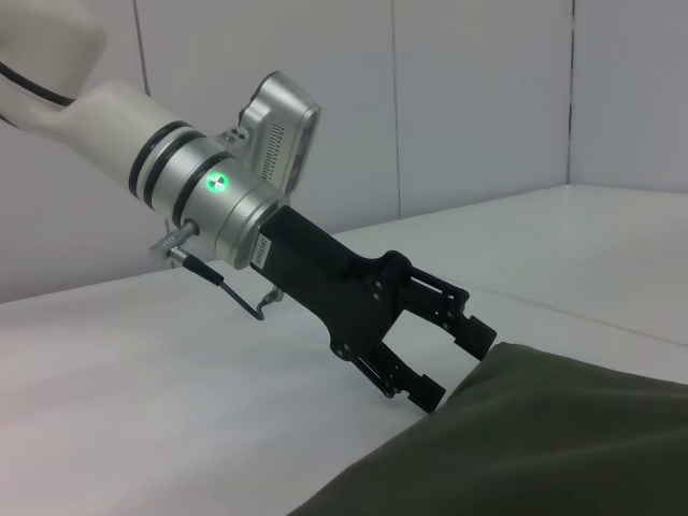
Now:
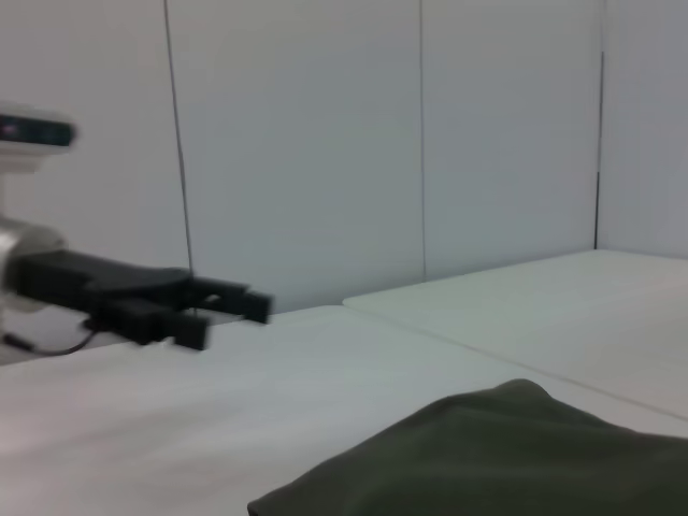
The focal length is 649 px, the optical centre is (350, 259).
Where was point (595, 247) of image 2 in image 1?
[567, 182]
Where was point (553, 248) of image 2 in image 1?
[526, 184]
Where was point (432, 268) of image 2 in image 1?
[407, 205]
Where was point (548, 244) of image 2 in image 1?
[521, 180]
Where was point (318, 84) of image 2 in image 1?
[288, 16]
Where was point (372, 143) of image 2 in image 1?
[344, 78]
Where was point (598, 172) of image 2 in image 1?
[570, 107]
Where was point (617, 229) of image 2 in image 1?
[589, 163]
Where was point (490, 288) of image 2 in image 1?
[464, 223]
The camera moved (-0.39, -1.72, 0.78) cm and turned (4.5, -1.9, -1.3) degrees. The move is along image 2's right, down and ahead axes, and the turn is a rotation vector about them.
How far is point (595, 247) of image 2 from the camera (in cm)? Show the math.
Match in image 1: (567, 182)
Lens distortion: small
With the camera's turn undone = (567, 182) rotated by (-4.5, 1.9, 1.3) degrees = (591, 238)
Disparity in y = 238 - 247 = -9 px, too small to triangulate
Estimated depth ≈ 124.3 cm
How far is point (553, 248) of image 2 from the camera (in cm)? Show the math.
Match in image 1: (526, 184)
Lens distortion: small
With the camera's turn undone = (526, 184) rotated by (-4.5, 1.9, 1.3) degrees = (549, 239)
Disparity in y = 239 - 248 = -9 px, too small to triangulate
Estimated depth ≈ 118.9 cm
